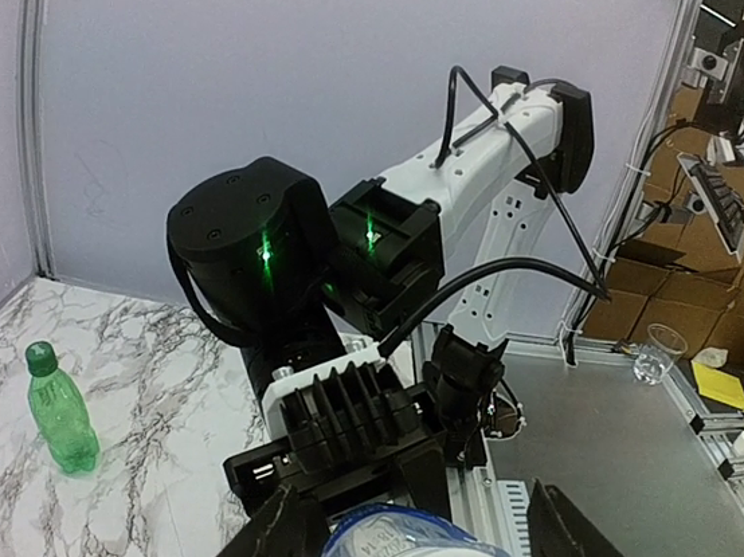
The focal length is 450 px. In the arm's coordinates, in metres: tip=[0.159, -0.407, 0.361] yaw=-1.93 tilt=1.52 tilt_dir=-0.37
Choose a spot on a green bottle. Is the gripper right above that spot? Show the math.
Green bottle: at (57, 401)
Spot straight below the gripper: (400, 549)
Gap right in the picture: about -0.300 m
Gap up in the picture: about 0.181 m
Picture right, in the arm's axes = (cos(yaw), sin(yaw)) = (cos(-1.93), sin(-1.93)) = (-0.352, -0.936)
Picture up, in the arm's axes = (-sin(yaw), cos(yaw)) = (0.936, -0.352)
Move = gap right * picture right + gap up * picture up = -0.300 * (-0.352, -0.936) + 0.181 * (0.936, -0.352) = (0.275, 0.217) m
Target = tip + move = (0.159, -0.407) + (0.275, 0.217) = (0.434, -0.190) m
Distance to move = sqrt(0.275^2 + 0.217^2) = 0.350 m
Lined up (within 0.02 m)? 0.350 >= 0.02, so no
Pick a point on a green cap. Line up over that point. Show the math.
Green cap: at (42, 360)
Spot straight below the gripper: (400, 549)
Gap right in the picture: about -0.304 m
Gap up in the picture: about 0.183 m
Picture right, in the arm's axes = (cos(yaw), sin(yaw)) = (cos(-1.93), sin(-1.93)) = (-0.352, -0.936)
Picture up, in the arm's axes = (-sin(yaw), cos(yaw)) = (0.936, -0.352)
Move = gap right * picture right + gap up * picture up = -0.304 * (-0.352, -0.936) + 0.183 * (0.936, -0.352) = (0.278, 0.220) m
Target = tip + move = (0.159, -0.407) + (0.278, 0.220) = (0.437, -0.187) m
Distance to move = sqrt(0.278^2 + 0.220^2) = 0.355 m
Lined up before the move (within 0.02 m)? 0.355 >= 0.02, so no
